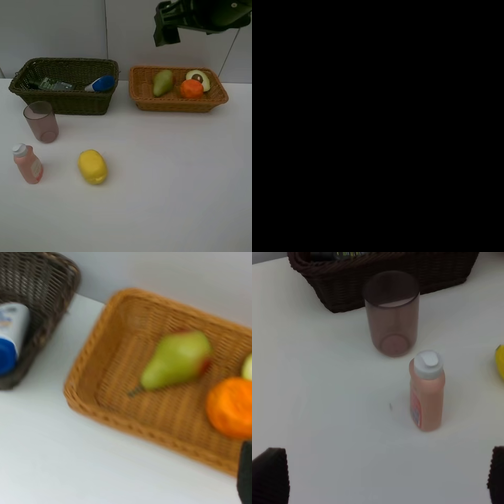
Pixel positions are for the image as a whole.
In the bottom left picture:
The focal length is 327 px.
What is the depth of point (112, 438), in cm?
42.0
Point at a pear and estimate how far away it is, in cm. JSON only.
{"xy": [176, 359], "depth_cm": 39.1}
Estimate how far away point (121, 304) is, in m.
0.432
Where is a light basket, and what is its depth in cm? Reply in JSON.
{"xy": [90, 363], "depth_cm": 39.4}
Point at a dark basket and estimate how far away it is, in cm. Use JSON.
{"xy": [57, 287], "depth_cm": 42.8}
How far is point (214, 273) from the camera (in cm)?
38.3
